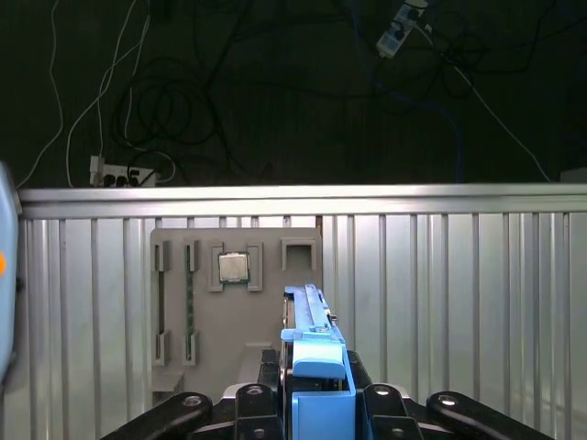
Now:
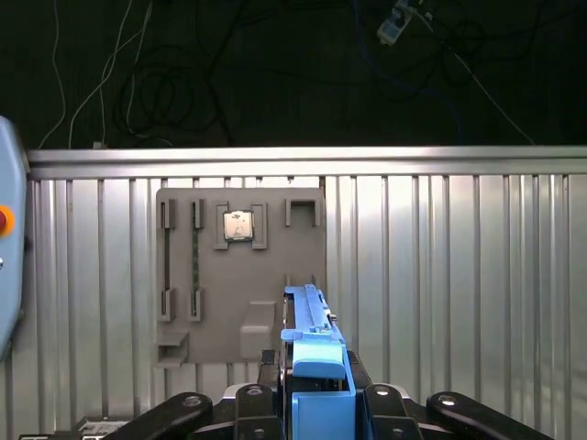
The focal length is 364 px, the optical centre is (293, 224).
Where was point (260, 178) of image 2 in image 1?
[256, 217]
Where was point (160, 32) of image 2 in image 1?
[157, 45]
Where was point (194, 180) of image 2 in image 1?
[189, 219]
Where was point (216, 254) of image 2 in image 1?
[212, 296]
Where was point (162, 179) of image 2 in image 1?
[157, 218]
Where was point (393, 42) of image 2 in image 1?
[393, 55]
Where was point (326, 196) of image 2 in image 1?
[323, 236]
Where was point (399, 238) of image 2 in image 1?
[397, 279]
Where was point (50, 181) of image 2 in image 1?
[43, 221]
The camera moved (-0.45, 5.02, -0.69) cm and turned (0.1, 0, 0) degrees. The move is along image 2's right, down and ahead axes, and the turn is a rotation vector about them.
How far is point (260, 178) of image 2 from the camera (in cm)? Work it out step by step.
Same point in image 1: (256, 217)
Lens distortion: small
Without the rotation = (256, 217) rotated by (-0.1, 0, 0) degrees = (256, 218)
Shift in y = 218 - 178 = 40 px
Pixels from centre = 218 - 224 = -6 px
Depth = (focal length * move down - pixels from centre * move ahead) / shift = (364 * 5.02 - (-6) * (-0.69)) / 40 = (1827.28 - 4.14) / 40 = 1823.14 / 40 = 45.6 cm
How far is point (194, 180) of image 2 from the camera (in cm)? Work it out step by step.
Same point in image 1: (189, 219)
Lens distortion: small
Without the rotation = (189, 219) rotated by (-0.1, 0, 0) degrees = (189, 220)
Shift in y = 220 - 180 = 40 px
Pixels from centre = 220 - 224 = -4 px
Depth = (focal length * move down - pixels from centre * move ahead) / shift = (364 * 5.02 - (-4) * (-0.69)) / 40 = (1827.28 - 2.76) / 40 = 1824.52 / 40 = 45.6 cm
